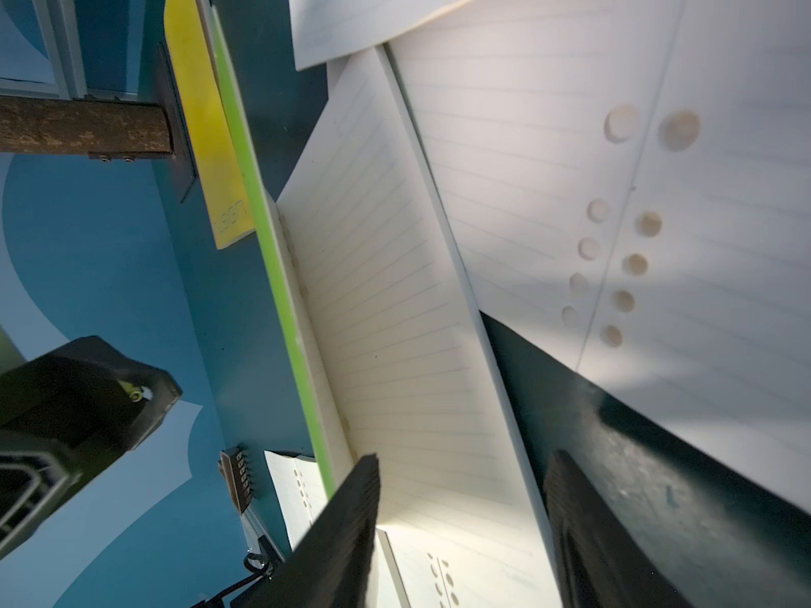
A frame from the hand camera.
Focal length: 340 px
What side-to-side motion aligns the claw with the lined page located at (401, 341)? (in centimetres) 2.5 cm to the left
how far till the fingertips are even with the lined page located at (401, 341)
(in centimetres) about 7.0 cm
